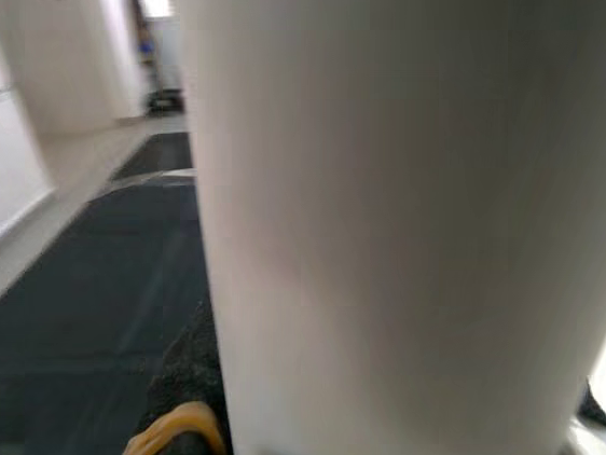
Prompt: The spot at (x=42, y=430) or the spot at (x=432, y=127), which one's closer?
[a] the spot at (x=42, y=430) [b] the spot at (x=432, y=127)
Response: b

